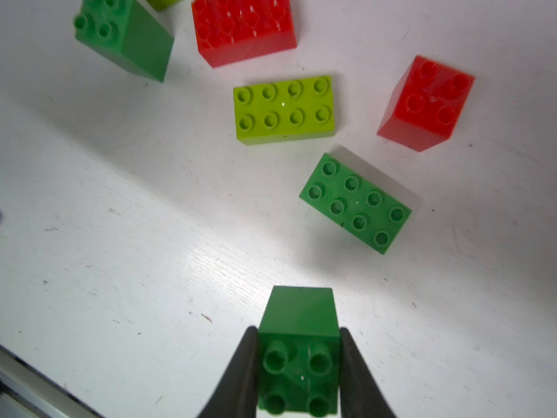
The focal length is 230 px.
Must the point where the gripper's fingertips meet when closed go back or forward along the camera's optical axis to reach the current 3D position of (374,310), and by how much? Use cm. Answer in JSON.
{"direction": "forward", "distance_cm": 6.8}

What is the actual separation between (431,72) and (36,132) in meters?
0.29

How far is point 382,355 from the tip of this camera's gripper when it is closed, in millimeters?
106

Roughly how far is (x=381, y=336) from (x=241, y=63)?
8.27 inches

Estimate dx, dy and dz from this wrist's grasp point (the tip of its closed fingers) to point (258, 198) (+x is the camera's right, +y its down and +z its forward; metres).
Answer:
(-0.022, -0.058, 0.079)

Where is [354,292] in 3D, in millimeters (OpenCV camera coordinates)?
(56, 56, 165)

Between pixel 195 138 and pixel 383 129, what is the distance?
0.440ft

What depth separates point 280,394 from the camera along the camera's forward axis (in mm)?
78

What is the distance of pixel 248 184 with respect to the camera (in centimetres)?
17.5

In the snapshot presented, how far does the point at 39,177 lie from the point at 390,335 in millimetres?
298

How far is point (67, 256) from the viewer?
207 mm

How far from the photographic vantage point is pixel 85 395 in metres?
0.21

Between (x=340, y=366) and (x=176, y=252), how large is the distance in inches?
5.82

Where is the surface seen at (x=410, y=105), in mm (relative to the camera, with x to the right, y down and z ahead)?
(70, -51, 118)

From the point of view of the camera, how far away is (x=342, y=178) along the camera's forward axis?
145mm

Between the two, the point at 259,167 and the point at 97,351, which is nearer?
the point at 259,167

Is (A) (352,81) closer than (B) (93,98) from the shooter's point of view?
Yes

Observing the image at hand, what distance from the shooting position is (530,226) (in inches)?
5.55

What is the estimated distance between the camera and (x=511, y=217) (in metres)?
0.14

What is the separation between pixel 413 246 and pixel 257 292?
0.12m

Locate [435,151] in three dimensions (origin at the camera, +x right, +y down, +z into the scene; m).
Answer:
(0.107, -0.037, 0.150)

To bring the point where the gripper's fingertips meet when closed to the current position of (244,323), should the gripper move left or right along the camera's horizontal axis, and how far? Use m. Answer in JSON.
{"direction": "left", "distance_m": 0.033}

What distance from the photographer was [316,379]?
0.08 meters

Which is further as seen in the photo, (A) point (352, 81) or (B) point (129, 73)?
(B) point (129, 73)

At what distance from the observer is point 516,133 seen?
0.14m
